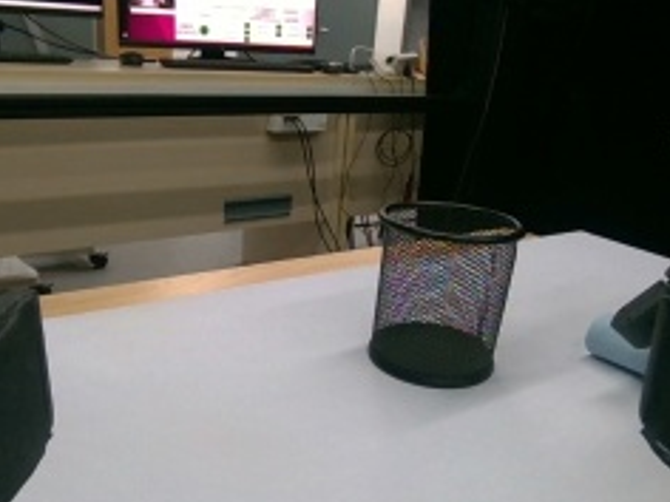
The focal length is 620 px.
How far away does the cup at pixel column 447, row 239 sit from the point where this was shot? It's 34.6 cm away.
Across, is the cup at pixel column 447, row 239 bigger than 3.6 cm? Yes
